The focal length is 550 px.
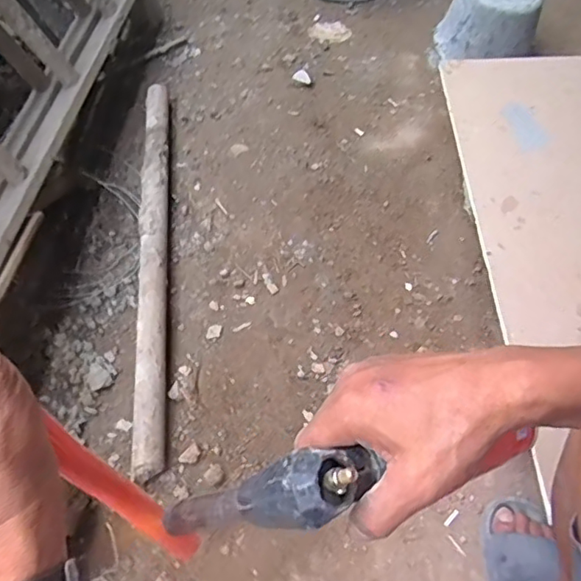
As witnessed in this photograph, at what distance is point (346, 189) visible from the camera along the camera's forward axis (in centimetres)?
114.1

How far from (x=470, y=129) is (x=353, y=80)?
50.5 cm

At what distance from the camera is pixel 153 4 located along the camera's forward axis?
1.390 meters

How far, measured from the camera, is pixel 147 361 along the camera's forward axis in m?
0.928

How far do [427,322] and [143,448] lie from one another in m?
0.502

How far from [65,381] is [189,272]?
27.9 cm

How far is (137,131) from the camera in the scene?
1.268m

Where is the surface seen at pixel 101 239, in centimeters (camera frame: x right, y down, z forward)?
(-37.2, -10.3, 112.6)

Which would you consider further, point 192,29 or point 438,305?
point 192,29

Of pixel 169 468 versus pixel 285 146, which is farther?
pixel 285 146

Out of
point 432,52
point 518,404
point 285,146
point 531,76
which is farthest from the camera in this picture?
point 432,52

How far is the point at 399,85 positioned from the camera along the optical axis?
1285 mm

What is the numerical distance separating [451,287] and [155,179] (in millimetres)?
620

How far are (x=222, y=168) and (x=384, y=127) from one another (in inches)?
14.67

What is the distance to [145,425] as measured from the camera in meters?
0.872

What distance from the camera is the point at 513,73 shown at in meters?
0.942

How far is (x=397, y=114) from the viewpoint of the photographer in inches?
49.08

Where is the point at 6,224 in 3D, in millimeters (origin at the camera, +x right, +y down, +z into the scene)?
(-456, -109, 928)

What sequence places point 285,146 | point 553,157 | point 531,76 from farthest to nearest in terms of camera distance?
point 285,146, point 531,76, point 553,157

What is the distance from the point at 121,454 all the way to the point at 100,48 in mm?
841

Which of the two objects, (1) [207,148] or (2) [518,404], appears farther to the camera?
(1) [207,148]

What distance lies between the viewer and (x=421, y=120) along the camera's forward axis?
123.8cm

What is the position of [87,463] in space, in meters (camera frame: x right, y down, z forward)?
(-0.128, 0.109, 0.370)
